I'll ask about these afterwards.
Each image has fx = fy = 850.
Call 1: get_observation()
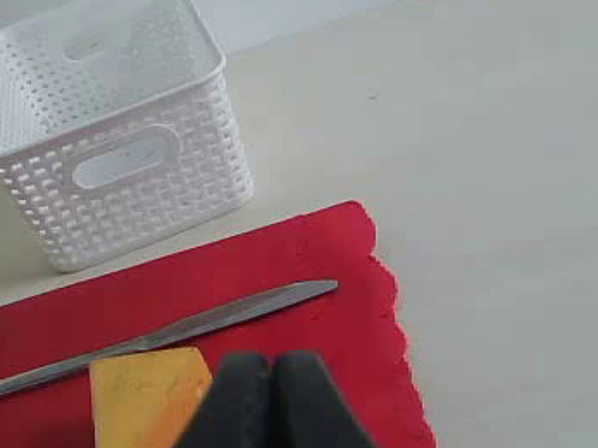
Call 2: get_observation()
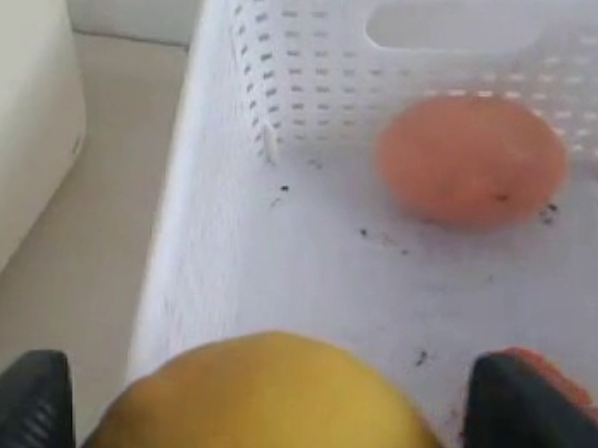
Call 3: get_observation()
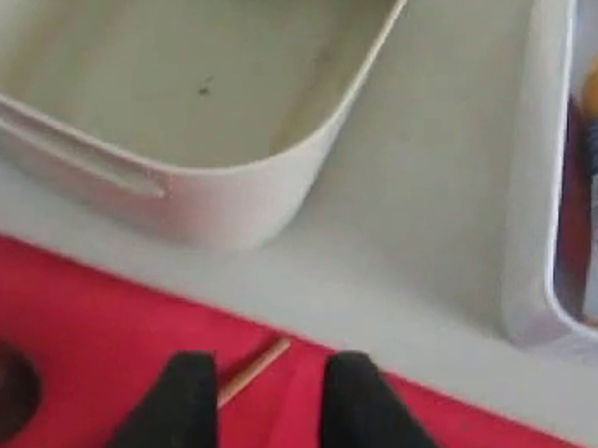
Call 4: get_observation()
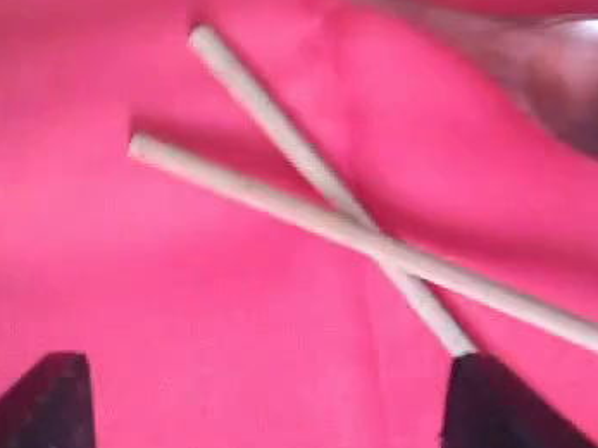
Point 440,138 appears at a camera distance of 244 mm.
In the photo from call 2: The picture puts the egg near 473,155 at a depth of 268 mm.
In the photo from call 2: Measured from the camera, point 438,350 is 260 mm away.
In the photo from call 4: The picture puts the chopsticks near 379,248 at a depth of 238 mm.
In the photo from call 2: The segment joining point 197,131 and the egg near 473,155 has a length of 101 mm.
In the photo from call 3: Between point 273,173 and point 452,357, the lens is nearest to point 273,173.
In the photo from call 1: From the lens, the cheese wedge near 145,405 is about 341 mm away.
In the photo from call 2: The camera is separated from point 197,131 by 205 mm.
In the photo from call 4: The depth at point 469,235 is 243 mm.
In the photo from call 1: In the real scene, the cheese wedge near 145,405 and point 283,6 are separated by 412 mm, point to point.
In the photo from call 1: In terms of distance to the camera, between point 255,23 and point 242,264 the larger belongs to point 255,23.
